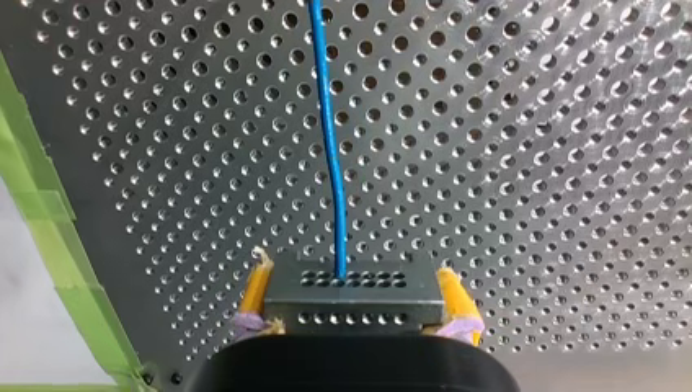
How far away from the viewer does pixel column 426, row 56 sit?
28 cm.

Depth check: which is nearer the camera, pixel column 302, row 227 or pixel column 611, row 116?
Pixel column 611, row 116.

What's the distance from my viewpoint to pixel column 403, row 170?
32 cm.

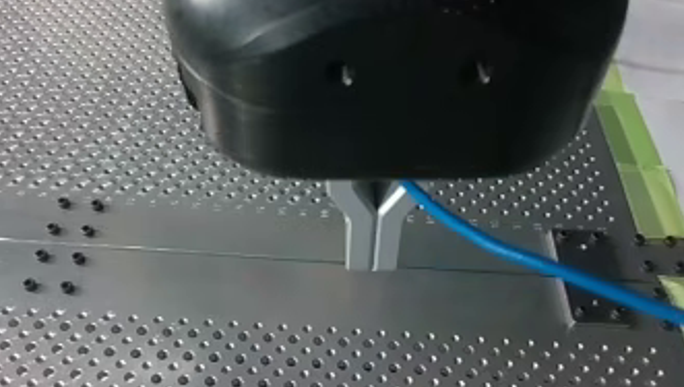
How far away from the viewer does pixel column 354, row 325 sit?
50 cm.

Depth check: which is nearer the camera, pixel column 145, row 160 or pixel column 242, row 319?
Pixel column 242, row 319.

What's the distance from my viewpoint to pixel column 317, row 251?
55 cm.

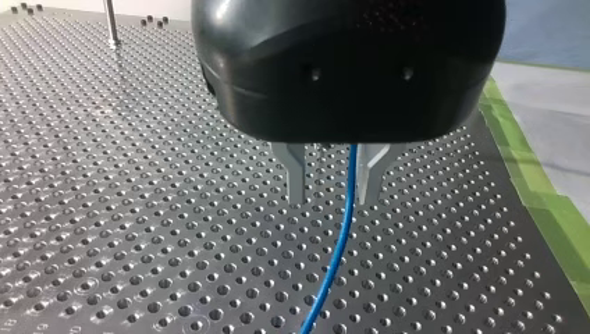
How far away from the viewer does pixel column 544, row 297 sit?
31 cm.

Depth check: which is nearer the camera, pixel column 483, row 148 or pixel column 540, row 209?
Pixel column 540, row 209.

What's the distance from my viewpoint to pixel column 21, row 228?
32 cm.

